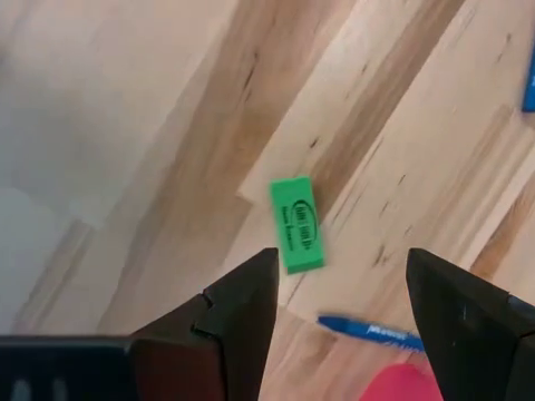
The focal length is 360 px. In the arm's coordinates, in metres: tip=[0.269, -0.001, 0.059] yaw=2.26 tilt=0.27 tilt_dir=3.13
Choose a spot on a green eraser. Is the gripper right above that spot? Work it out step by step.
Green eraser: pixel (290, 191)
Going straight down, the gripper lands at: (313, 222)
Offset right in the picture ≈ -0.011 m
Offset up in the picture ≈ 0.016 m
Picture right, in the arm's axes = (cos(yaw), sin(yaw)) = (cos(2.26), sin(2.26)) = (-0.636, 0.772)
Picture up, in the arm's axes = (-sin(yaw), cos(yaw)) = (-0.772, -0.636)
Move = offset right × picture right + offset up × picture up = -0.011 × (-0.636, 0.772) + 0.016 × (-0.772, -0.636) = (-0.005, -0.019) m
New position = tip + move = (0.269, -0.001) + (-0.005, -0.019) = (0.264, -0.020) m
Length of the move = √((-0.005)² + (-0.019)²) = 0.01965 m
Lined up (within 0.02 m)? 0.01965 < 0.02, so yes
